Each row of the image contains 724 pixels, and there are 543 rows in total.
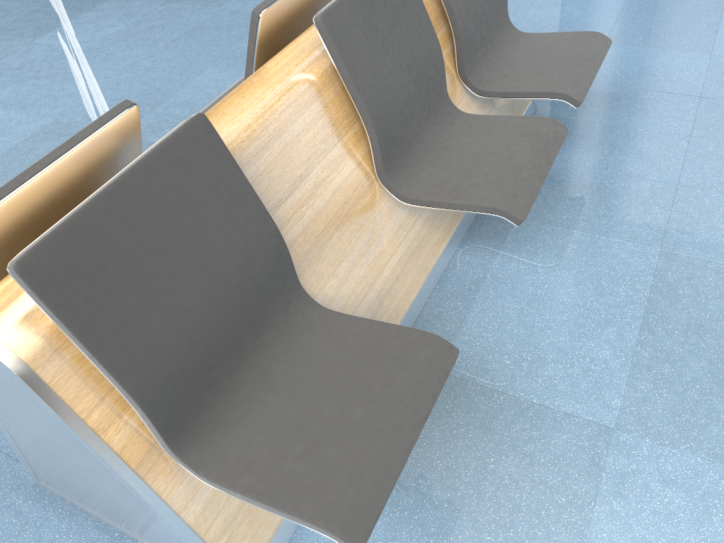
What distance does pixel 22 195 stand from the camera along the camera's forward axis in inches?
45.7

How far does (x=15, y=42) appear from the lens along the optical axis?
414cm

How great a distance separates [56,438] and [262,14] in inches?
44.7

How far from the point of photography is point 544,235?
220cm

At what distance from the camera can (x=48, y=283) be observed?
1.01 m

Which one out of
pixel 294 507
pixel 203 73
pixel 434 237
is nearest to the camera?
pixel 294 507

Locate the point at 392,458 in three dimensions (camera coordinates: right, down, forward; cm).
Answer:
(6, 36, 121)

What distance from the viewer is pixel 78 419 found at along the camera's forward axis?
1109 millimetres

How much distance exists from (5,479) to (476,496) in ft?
4.22

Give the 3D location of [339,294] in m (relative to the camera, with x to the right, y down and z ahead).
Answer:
(-0.06, 0.06, 1.69)

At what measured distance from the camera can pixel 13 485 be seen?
1720 mm

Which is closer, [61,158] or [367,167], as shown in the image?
[61,158]

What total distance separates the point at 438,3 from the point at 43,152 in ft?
6.69

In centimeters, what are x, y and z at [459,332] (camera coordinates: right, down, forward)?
(30, 19, 193)

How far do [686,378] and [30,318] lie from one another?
1608 mm

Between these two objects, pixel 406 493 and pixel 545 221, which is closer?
pixel 406 493

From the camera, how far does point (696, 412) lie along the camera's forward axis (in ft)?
5.39

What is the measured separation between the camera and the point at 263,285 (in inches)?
54.6

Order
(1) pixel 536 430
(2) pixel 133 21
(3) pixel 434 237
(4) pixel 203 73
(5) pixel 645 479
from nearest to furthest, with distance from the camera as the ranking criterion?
(5) pixel 645 479 → (1) pixel 536 430 → (3) pixel 434 237 → (4) pixel 203 73 → (2) pixel 133 21

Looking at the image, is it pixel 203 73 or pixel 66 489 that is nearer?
pixel 66 489

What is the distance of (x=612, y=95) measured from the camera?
9.26ft

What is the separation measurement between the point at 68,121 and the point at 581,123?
252 centimetres

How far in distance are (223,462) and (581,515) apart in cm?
85
